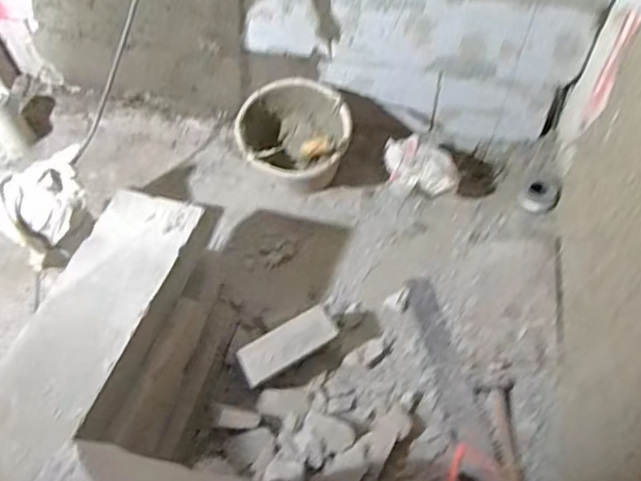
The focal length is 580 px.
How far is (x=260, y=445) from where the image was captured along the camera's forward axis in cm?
114.1

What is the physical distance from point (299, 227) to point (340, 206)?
0.404 ft

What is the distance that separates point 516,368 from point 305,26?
91.7 centimetres

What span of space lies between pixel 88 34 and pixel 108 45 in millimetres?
57

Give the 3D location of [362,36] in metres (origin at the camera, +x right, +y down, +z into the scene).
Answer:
(0.102, -0.492, 1.399)

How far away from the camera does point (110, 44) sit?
1568 millimetres

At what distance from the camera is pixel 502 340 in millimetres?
1247

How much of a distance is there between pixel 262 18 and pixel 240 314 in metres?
0.71

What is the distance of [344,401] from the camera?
1204 mm

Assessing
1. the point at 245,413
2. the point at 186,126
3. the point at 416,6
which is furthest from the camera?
the point at 186,126

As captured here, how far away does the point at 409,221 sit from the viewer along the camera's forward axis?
1490 mm

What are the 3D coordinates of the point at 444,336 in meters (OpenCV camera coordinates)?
(0.275, 0.213, 1.289)

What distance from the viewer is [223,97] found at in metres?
1.62

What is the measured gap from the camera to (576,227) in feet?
4.06

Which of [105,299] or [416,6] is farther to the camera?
[416,6]

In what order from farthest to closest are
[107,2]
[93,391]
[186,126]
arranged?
[186,126] → [107,2] → [93,391]

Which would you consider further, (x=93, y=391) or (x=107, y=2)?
(x=107, y=2)

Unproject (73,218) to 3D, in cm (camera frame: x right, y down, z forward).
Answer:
(-53.3, -4.6, 124.4)

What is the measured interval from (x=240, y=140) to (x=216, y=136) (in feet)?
0.75

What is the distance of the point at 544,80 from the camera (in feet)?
4.53

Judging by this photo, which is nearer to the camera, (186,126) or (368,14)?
(368,14)

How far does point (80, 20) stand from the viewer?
1.52 m

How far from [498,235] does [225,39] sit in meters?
0.84
